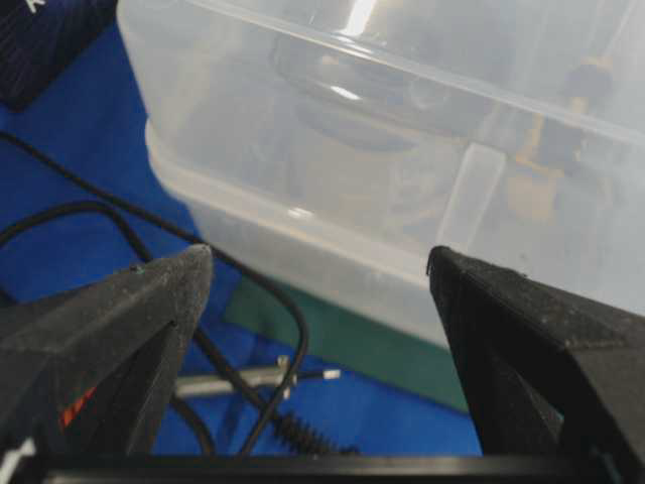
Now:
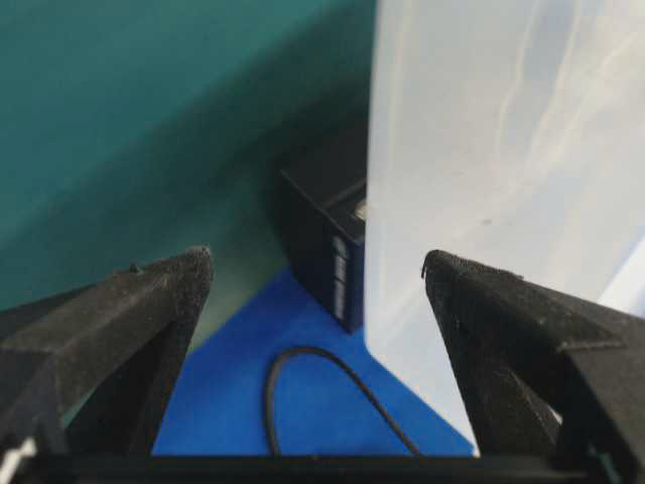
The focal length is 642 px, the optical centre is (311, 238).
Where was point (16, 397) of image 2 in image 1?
on the gripper
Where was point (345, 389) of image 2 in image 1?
[28, 165]
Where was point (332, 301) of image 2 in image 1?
out of view
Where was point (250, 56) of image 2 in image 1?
out of view
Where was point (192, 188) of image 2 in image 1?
out of view
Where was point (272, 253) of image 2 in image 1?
out of view
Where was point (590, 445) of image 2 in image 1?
on the gripper
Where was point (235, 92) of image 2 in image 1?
out of view
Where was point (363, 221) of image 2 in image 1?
out of view
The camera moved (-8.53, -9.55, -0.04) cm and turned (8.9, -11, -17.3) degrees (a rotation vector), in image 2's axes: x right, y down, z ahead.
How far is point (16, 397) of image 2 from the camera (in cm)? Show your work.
Match in image 1: it moves with the camera, so can't triangulate
Depth by eye: about 8.8 cm
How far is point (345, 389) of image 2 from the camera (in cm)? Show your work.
Match in image 1: (28, 165)
Lens distortion: small
Without the rotation = (28, 165) rotated by (-8.9, 11, 17.3) degrees = (183, 208)
Disparity in y = 208 - 389 = -181 px
Pixels from centre = 208 - 238 = -30 px
Depth = (focal length * move down - pixels from centre * move ahead) / disparity = (642 * (-9.55) - (-30) * (-0.04)) / (-181) = (-6131.1 - 1.2) / (-181) = -6132.3 / (-181) = 33.9 cm
